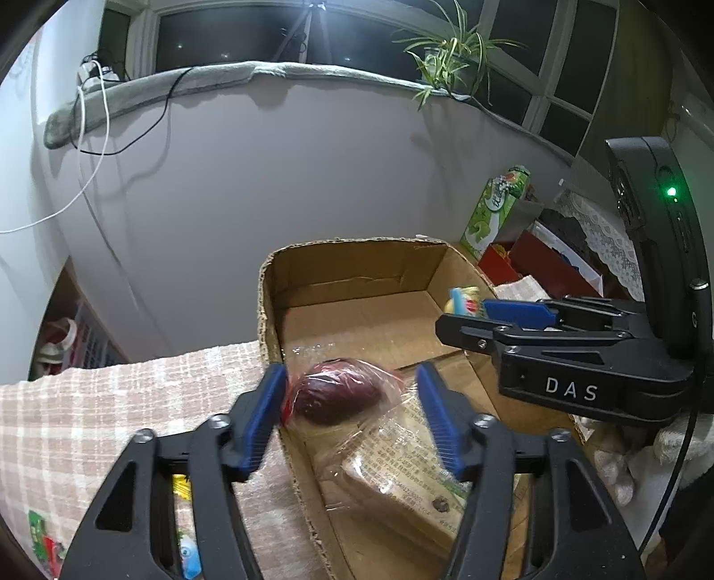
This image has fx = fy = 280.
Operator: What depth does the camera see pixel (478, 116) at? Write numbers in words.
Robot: five hundred four millimetres
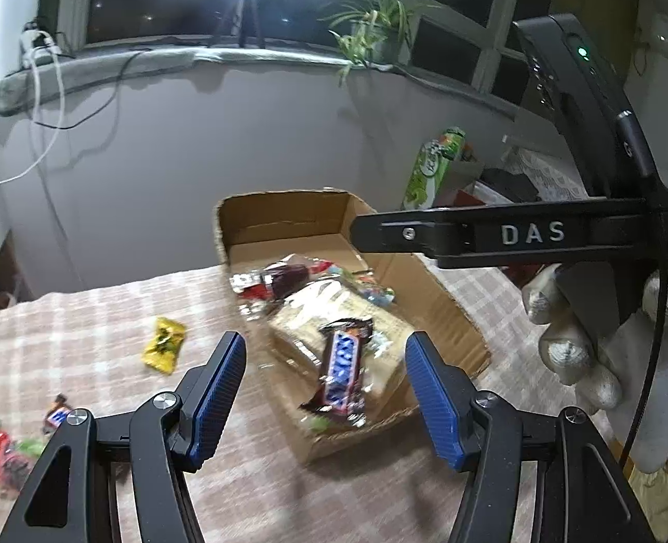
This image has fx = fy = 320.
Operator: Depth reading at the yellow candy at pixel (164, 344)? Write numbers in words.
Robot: two hundred twenty-nine millimetres
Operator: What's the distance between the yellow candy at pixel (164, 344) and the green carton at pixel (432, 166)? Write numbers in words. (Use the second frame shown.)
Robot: eight hundred thirty-five millimetres
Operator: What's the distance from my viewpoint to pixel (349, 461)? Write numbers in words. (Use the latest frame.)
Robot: two hundred one millimetres
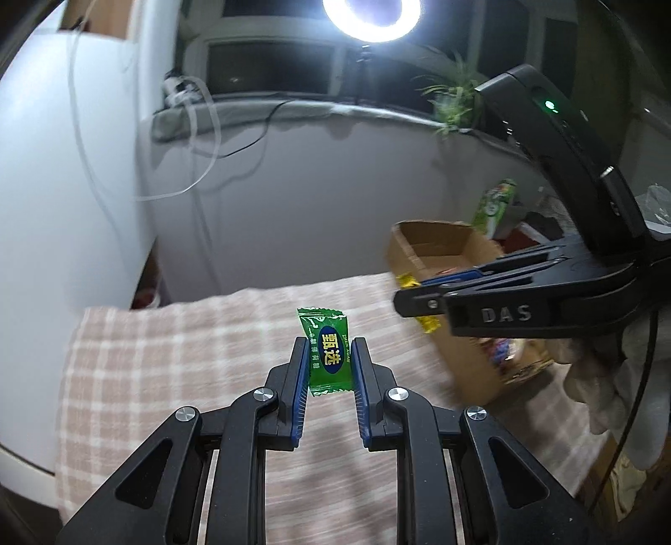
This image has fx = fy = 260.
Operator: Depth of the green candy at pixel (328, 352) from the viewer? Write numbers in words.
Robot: one hundred eighteen millimetres
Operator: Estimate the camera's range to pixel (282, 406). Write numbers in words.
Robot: seventy-six millimetres
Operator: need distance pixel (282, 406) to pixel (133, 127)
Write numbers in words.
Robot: six hundred twenty-five millimetres
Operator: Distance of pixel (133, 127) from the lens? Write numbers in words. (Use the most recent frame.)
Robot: three hundred sixty-three millimetres
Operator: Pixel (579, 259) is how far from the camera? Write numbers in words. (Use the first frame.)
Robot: six hundred twenty-seven millimetres
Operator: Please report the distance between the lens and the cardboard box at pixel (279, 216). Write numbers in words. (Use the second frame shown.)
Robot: three hundred fifty-five millimetres
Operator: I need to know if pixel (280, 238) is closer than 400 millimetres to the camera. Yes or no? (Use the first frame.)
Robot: no
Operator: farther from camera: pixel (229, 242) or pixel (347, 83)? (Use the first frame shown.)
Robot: pixel (229, 242)
